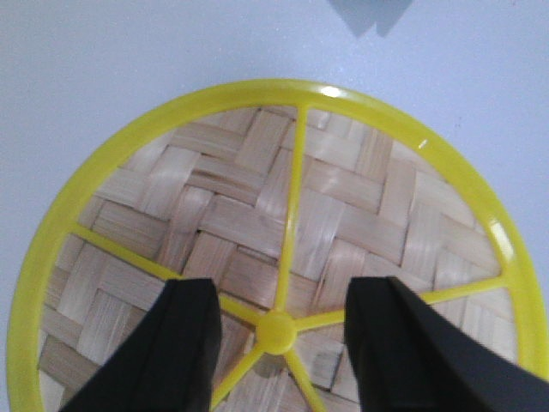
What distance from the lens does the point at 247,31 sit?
36.7 centimetres

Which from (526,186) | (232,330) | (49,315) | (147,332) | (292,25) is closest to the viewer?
(147,332)

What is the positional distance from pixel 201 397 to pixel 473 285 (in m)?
0.129

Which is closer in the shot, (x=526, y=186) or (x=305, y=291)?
(x=305, y=291)

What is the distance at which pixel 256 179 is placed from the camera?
0.176m

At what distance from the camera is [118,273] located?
0.556 ft

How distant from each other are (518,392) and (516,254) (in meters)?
0.129

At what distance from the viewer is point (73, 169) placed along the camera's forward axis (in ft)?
1.097

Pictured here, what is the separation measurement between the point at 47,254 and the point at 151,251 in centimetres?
4.6

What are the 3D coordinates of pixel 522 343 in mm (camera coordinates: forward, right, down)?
(173, 102, 60)

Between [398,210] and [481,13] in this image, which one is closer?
[398,210]

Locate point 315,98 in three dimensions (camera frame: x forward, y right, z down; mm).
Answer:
(190, 20, -44)

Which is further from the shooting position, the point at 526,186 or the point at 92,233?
the point at 526,186

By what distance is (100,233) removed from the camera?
0.576 feet

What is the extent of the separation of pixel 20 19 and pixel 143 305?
0.326m

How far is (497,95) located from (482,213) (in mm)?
220

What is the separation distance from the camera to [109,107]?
0.348m

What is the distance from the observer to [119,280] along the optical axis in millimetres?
169

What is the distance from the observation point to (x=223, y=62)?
36.0cm

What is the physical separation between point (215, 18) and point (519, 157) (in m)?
0.278

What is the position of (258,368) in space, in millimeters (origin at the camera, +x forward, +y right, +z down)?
(147, -5, 60)

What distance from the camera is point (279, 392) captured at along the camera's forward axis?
5.70 inches

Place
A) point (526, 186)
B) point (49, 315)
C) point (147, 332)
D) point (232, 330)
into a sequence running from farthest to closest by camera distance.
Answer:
point (526, 186)
point (49, 315)
point (232, 330)
point (147, 332)
